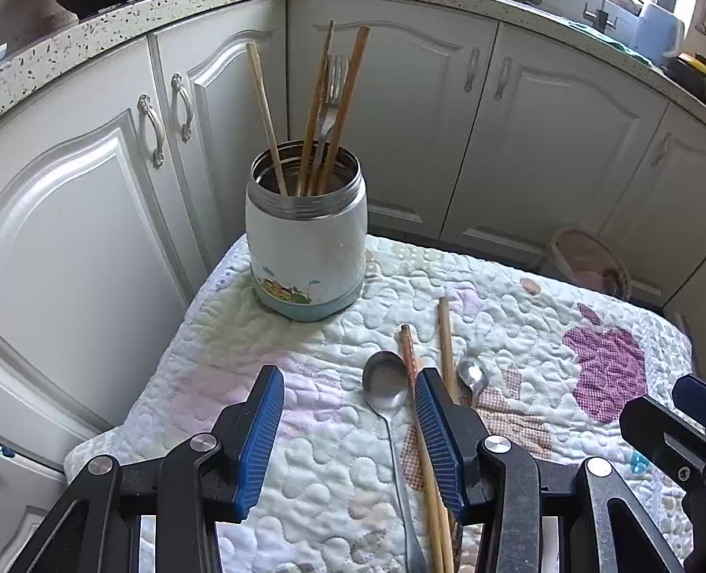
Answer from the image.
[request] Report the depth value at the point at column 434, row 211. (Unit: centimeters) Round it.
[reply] 98 centimeters
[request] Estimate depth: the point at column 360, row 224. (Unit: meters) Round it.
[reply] 0.27 meters
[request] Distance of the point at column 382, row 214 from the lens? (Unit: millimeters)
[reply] 1030 millimeters
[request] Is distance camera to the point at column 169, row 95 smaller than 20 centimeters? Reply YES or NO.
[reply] NO
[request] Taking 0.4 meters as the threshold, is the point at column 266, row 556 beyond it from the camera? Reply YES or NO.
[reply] NO
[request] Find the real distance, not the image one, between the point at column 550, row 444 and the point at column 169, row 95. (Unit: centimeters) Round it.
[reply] 59 centimeters
